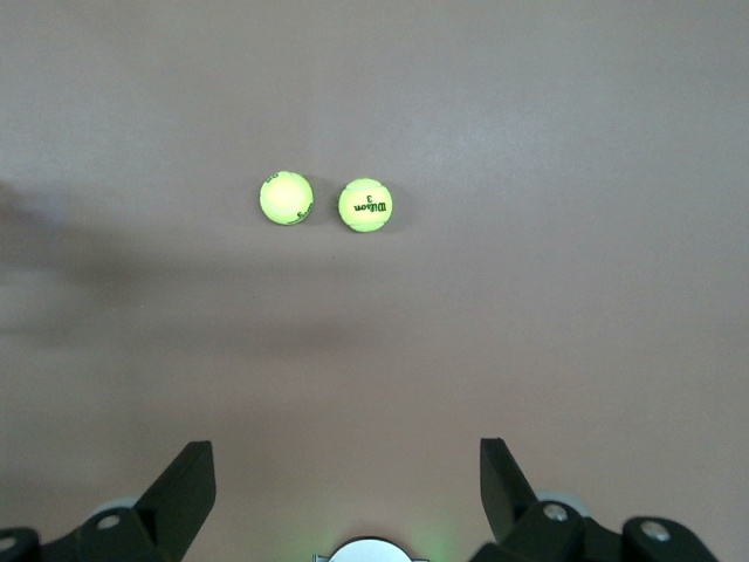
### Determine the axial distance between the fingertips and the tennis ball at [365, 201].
0.409 m.

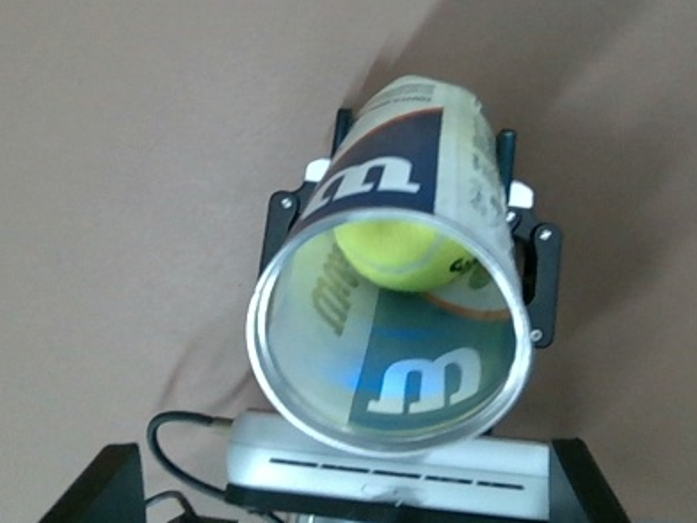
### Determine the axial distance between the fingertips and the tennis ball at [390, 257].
0.082 m.

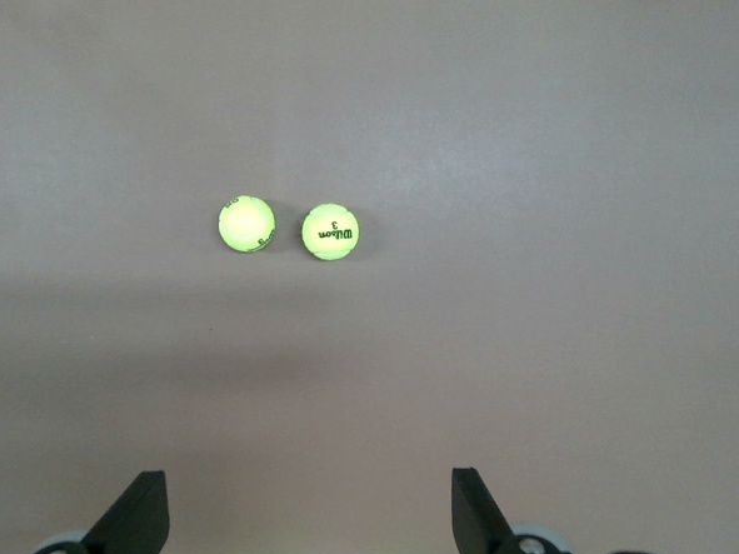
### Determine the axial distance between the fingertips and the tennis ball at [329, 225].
0.414 m.

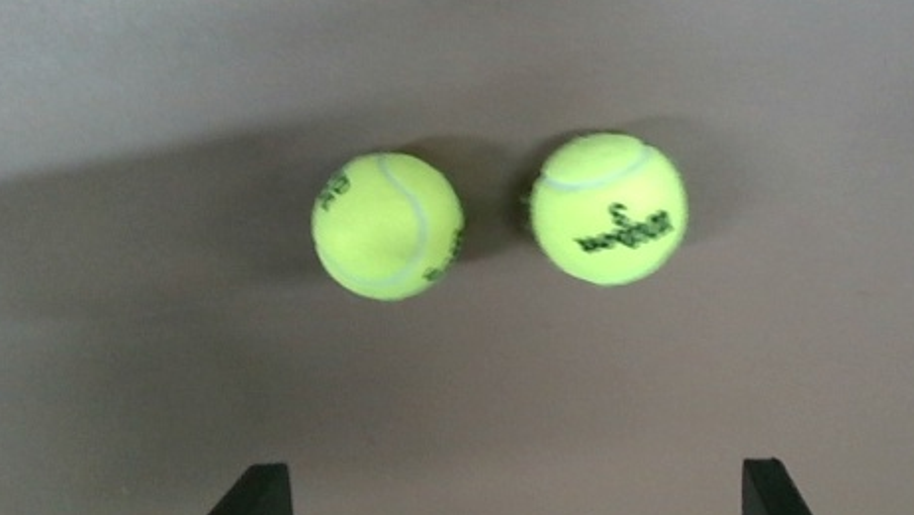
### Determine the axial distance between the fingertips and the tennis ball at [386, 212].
0.169 m.

